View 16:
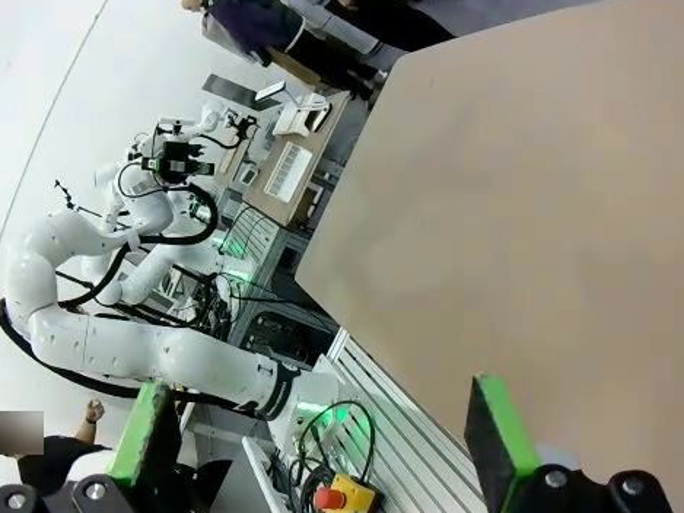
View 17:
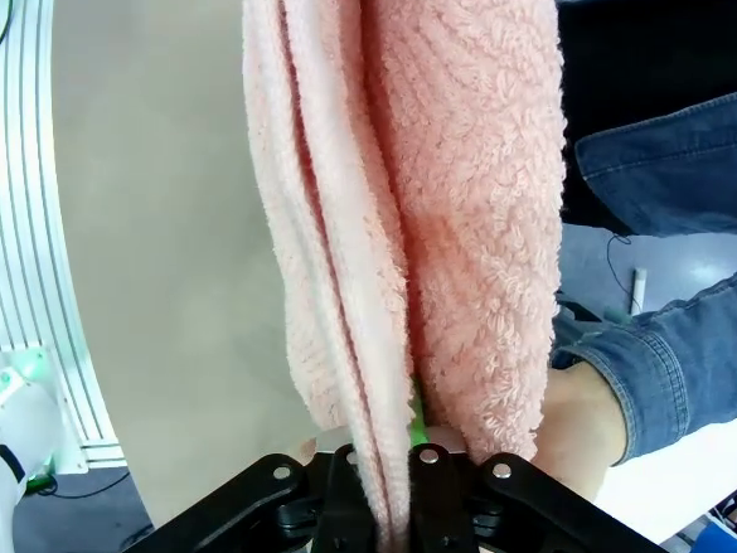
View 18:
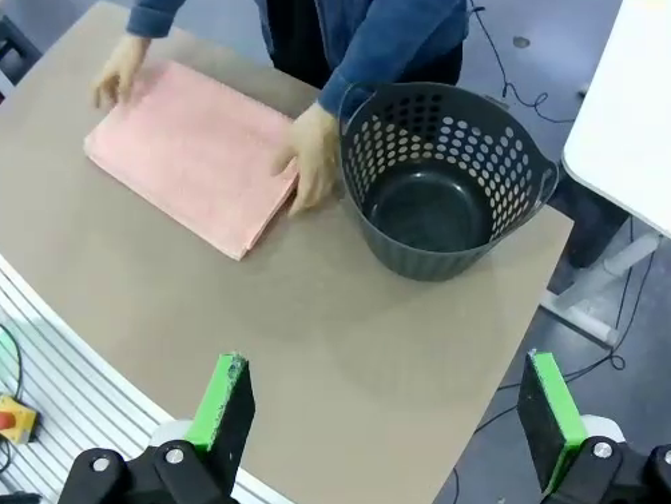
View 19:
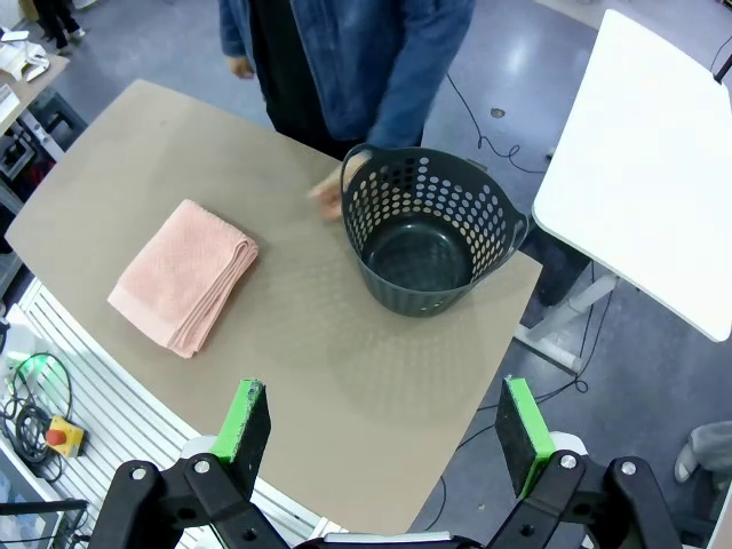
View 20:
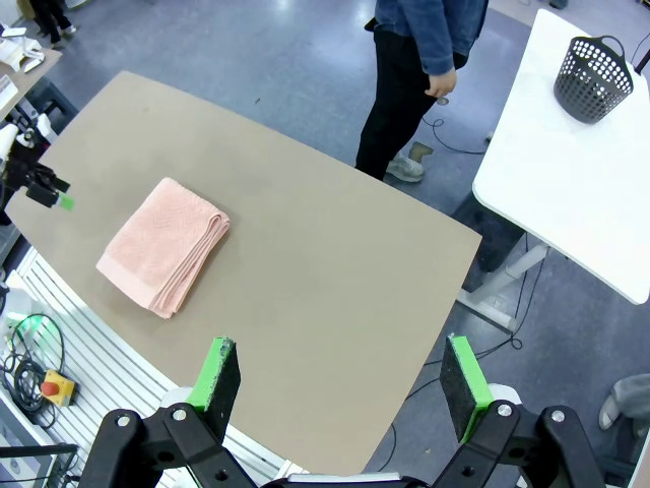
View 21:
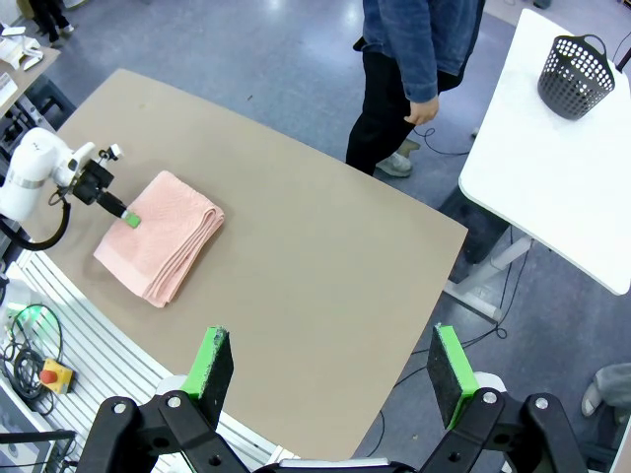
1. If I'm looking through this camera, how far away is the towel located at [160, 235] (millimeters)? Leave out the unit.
694
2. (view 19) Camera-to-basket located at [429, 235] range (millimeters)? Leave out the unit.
774
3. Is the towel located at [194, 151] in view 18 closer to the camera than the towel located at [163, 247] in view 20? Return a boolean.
false
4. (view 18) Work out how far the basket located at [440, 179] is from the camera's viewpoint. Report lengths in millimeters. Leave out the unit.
759
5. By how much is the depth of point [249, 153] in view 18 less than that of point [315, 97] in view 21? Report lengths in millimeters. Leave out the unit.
1228
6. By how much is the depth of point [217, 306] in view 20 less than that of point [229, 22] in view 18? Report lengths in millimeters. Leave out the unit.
1397
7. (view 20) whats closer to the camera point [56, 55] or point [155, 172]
point [155, 172]
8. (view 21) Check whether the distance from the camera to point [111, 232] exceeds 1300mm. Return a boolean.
false
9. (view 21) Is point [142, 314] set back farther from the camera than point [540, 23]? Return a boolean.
false
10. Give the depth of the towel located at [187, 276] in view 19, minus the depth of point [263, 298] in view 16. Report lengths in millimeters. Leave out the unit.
-1406
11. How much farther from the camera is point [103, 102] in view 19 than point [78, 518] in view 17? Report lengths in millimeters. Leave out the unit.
770
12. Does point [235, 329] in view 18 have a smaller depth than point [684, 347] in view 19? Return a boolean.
true
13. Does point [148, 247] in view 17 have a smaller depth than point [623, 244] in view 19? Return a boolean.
true
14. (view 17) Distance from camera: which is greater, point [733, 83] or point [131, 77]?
point [131, 77]
